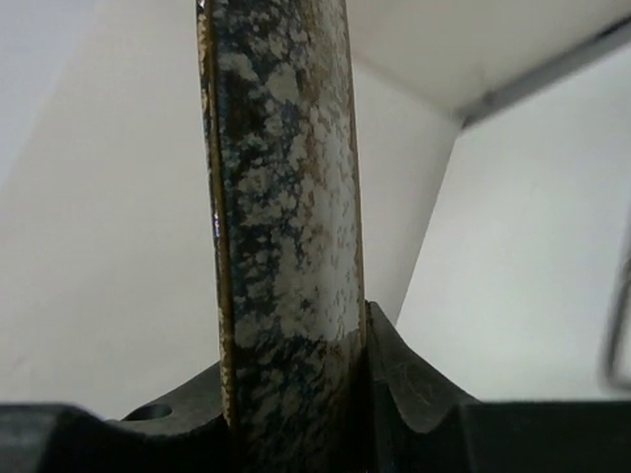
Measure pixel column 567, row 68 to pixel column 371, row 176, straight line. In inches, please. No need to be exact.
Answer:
Close to 13 inches.
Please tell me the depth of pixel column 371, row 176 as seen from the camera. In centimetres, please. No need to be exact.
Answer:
84 centimetres, roughly.
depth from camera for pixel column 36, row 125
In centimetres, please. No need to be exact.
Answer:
Maybe 69 centimetres.
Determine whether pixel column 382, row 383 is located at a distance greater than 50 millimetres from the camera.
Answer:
Yes.
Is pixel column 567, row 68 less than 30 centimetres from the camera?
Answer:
No.
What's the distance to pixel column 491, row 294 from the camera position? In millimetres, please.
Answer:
The camera is 581 millimetres from pixel column 491, row 294.
